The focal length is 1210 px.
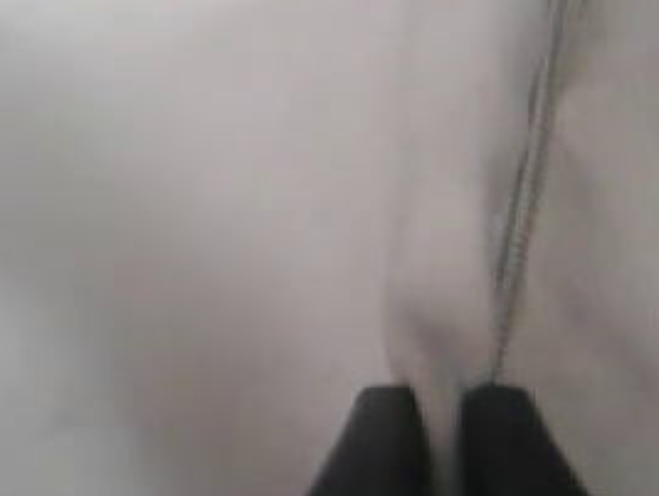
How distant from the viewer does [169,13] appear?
23.4 centimetres

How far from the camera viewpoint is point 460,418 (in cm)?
10.9

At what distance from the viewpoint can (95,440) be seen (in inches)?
7.56

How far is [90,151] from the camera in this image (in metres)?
0.220

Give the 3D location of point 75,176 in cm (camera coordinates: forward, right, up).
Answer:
(21.8, -4.5, 1.3)

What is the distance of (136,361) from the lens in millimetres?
198

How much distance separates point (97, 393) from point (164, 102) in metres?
0.057

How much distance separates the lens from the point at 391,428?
0.106 metres

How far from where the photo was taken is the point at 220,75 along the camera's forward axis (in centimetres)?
22.5

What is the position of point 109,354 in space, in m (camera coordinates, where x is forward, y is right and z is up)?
(0.200, -0.035, -0.017)

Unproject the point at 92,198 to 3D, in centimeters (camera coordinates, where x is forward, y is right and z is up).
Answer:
(21.5, -4.1, 0.9)

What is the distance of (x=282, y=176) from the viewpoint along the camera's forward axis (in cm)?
21.1

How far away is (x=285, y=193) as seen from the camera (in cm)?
21.0
